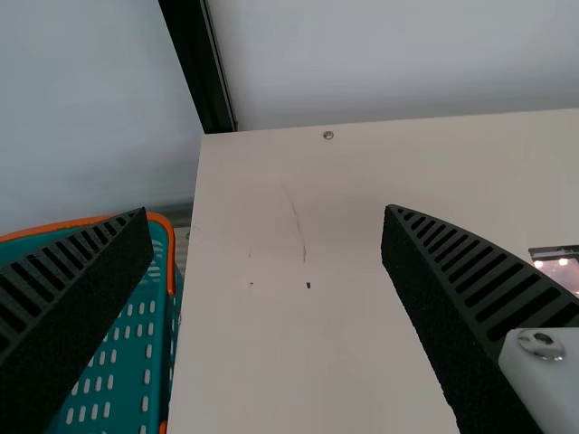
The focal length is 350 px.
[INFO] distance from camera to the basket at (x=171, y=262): 40.8 centimetres
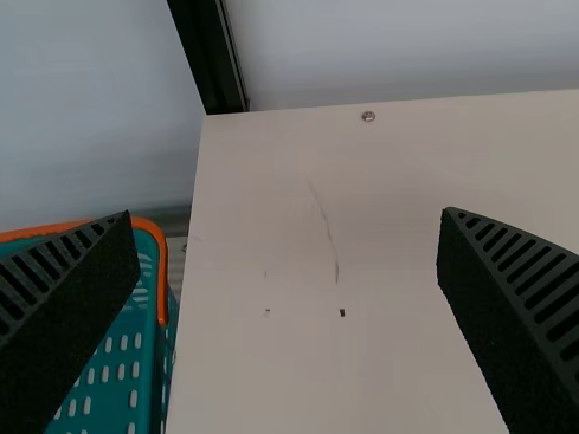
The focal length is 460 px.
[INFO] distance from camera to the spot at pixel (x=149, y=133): 56.8 centimetres
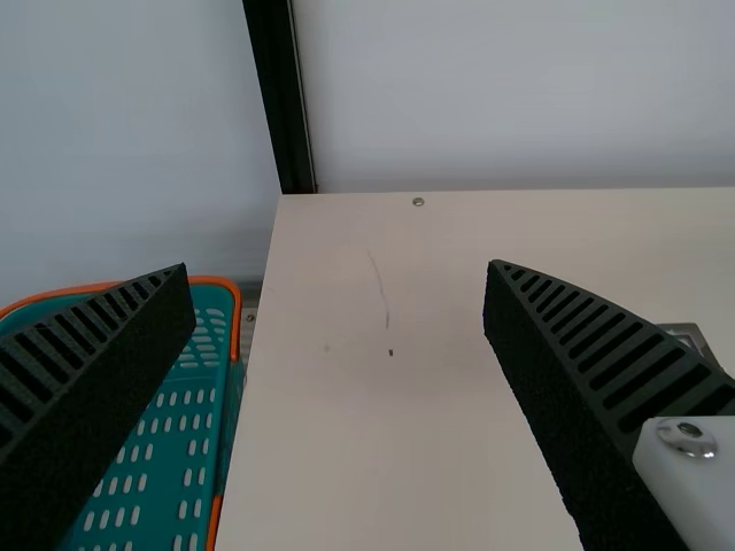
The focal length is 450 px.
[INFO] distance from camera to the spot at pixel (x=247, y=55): 46.9 centimetres
